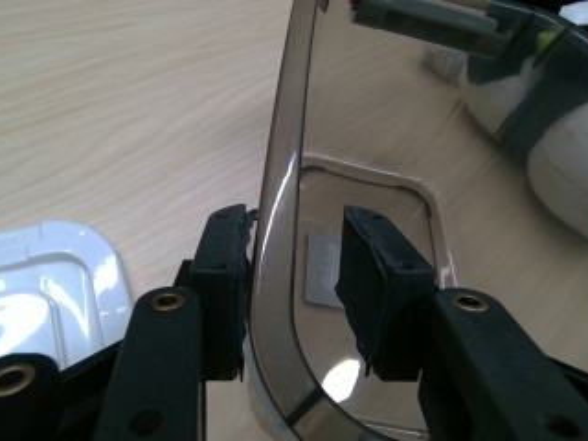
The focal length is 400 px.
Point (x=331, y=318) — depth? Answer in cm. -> 23.6 cm, roughly.
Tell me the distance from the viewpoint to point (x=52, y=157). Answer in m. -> Somewhere near 0.251 m.
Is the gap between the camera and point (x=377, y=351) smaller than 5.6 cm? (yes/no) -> no
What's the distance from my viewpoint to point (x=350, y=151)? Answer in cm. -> Somewhere near 30.7 cm.
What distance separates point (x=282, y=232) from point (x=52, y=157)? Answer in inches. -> It comes to 8.6 in.
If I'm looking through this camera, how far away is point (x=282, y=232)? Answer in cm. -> Roughly 10.5 cm.
